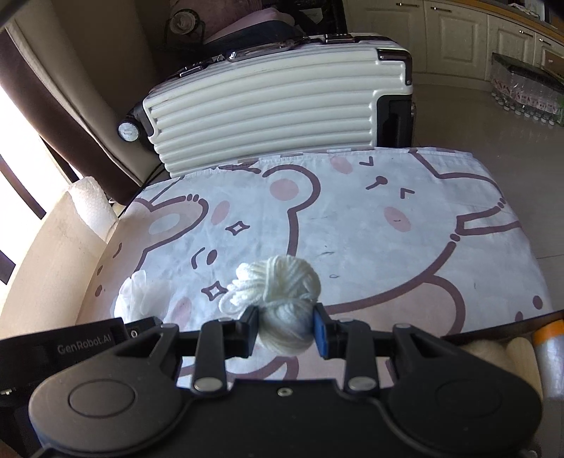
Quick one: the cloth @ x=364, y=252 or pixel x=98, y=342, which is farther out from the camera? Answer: the cloth @ x=364, y=252
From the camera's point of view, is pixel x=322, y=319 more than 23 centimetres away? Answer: nope
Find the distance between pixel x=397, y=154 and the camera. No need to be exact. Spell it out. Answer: thirty-nine centimetres
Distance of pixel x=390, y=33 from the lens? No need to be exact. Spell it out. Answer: eighty-one centimetres
